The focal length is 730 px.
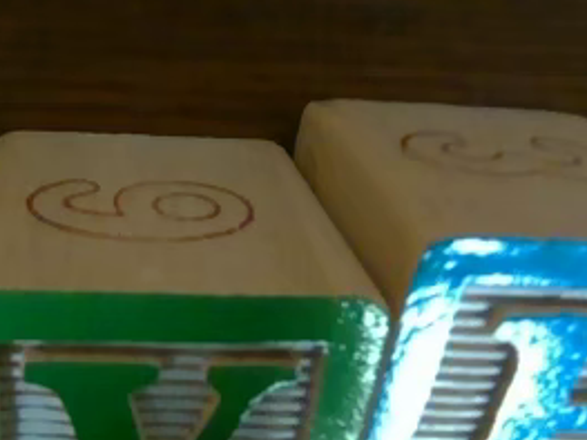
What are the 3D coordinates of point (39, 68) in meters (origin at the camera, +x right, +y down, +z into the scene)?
(-0.024, -0.015, 0.066)

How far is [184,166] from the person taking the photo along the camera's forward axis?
0.209 ft

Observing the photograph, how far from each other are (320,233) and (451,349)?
0.040 ft

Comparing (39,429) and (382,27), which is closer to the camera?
(39,429)

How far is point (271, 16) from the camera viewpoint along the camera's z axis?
0.070 m

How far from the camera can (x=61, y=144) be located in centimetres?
6.5

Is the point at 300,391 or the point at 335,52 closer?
the point at 300,391

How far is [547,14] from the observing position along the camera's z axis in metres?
0.077

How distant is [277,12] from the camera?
7.0cm

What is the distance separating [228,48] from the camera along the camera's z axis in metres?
0.070

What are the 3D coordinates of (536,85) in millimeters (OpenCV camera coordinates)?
(24, -13, 80)

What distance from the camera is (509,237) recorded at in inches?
1.98

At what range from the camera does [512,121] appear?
0.074m

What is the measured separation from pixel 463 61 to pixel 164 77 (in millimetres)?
29

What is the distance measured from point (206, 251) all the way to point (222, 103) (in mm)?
26

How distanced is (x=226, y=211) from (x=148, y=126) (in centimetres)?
1.9

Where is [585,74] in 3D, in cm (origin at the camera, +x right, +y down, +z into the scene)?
(2.8, -1.4, 8.1)

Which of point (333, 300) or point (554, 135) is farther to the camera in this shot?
point (554, 135)

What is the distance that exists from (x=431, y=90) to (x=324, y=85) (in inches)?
0.43

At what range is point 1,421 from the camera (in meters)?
0.046
